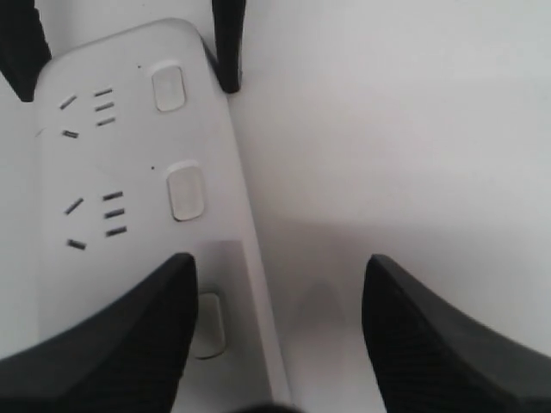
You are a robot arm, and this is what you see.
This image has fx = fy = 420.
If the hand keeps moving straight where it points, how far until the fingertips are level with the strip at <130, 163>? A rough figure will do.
4 centimetres
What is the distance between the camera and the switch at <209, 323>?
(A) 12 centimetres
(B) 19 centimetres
A
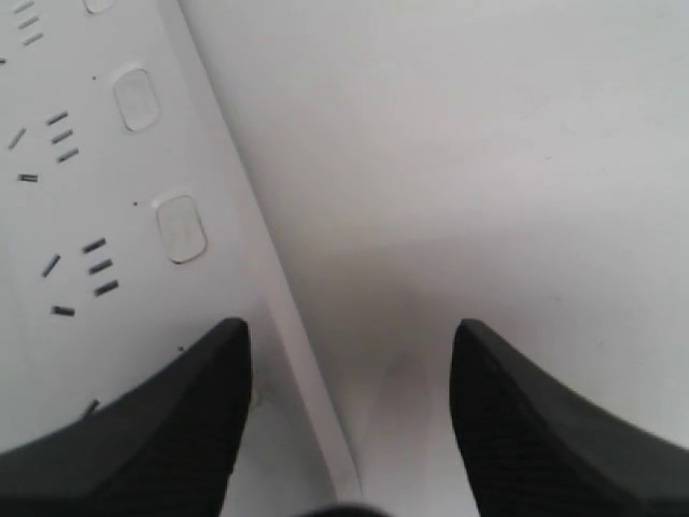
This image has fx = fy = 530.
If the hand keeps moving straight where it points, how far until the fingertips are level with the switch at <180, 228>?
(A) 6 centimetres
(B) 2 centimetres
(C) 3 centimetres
C
